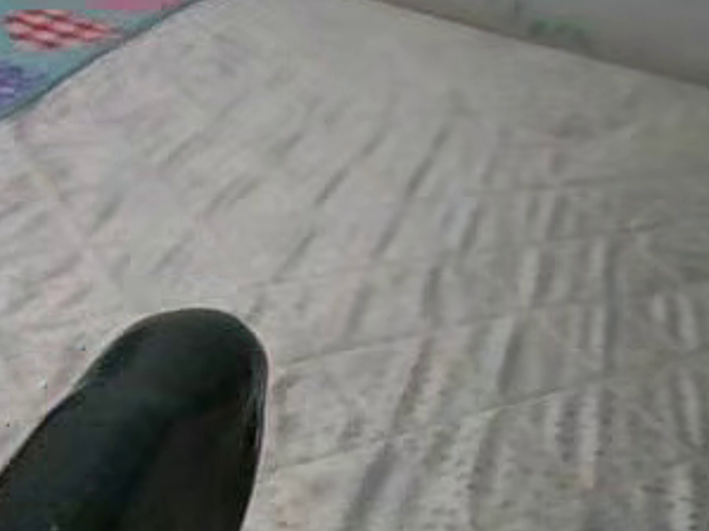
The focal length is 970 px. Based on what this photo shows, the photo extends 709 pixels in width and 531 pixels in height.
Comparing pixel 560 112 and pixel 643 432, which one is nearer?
pixel 643 432

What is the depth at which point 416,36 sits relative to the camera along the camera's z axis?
4.267 feet

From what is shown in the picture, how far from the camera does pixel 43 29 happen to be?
3.733 feet

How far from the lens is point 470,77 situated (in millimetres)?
1200

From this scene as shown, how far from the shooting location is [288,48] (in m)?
1.200

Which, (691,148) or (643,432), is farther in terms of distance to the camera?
(691,148)

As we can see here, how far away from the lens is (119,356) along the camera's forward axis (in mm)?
92

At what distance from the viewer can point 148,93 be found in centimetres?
103.7

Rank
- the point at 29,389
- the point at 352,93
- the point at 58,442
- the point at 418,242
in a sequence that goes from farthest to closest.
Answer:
the point at 352,93
the point at 418,242
the point at 29,389
the point at 58,442

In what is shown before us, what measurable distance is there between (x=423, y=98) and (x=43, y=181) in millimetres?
440

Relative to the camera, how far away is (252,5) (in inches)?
51.38

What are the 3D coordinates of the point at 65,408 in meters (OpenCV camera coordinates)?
(-0.023, 0.012, 0.082)

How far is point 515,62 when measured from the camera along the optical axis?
49.80 inches

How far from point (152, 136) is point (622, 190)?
1.539ft

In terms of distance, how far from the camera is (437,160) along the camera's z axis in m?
0.991

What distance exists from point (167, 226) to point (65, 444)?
2.498 ft

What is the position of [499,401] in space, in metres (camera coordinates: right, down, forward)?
(0.103, 0.097, 0.676)

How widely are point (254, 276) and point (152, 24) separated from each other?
535 mm

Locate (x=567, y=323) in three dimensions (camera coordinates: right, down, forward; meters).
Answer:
(0.174, 0.047, 0.770)

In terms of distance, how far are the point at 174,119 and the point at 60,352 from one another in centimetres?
37.9

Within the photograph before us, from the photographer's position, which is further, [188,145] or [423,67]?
[423,67]

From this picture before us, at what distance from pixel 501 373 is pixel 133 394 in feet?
2.099

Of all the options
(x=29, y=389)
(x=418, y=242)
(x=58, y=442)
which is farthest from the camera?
(x=418, y=242)
